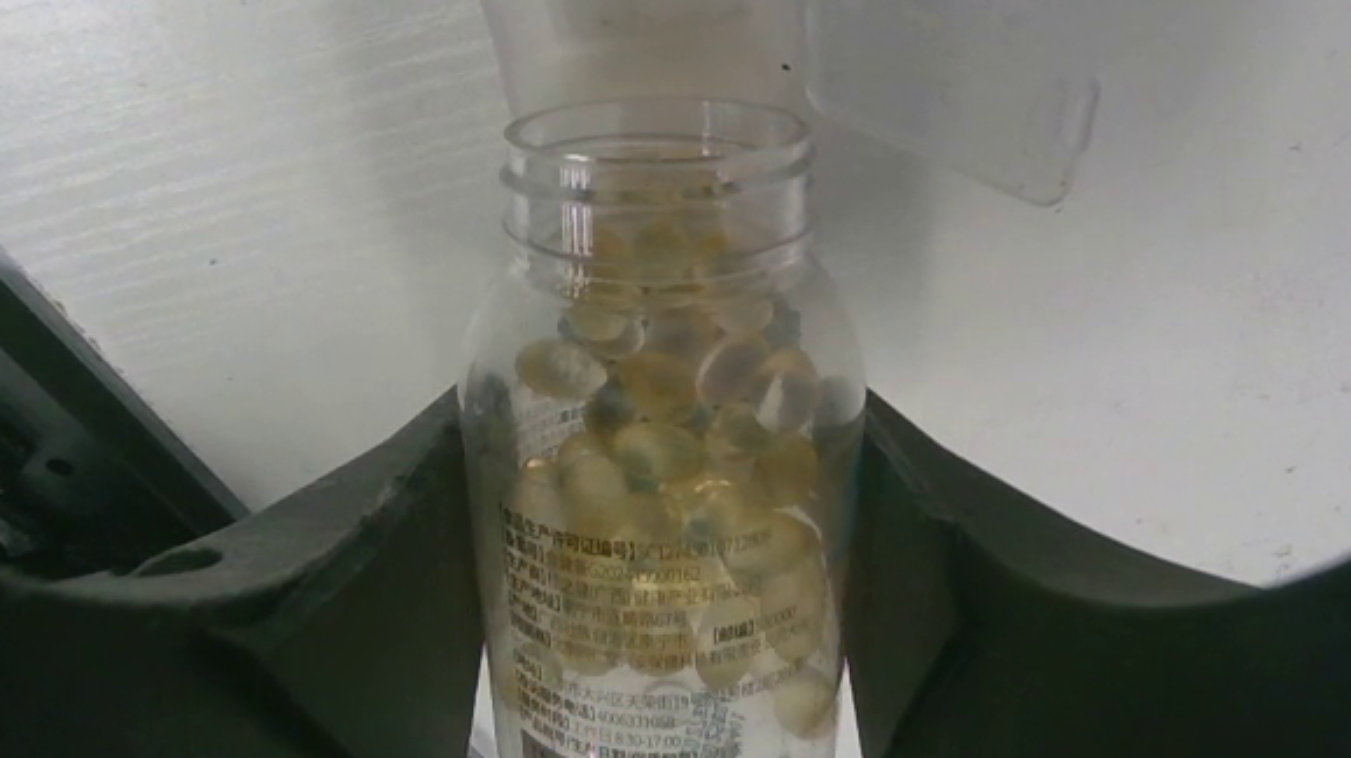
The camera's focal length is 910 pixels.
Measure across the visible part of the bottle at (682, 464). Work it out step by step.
Actual size ~ 4.7 cm
Opposite edges: (470, 464), (855, 464)
Size in pixels = 855 - 470 = 385 px
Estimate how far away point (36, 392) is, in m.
0.200
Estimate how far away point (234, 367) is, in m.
0.190
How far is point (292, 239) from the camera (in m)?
0.167
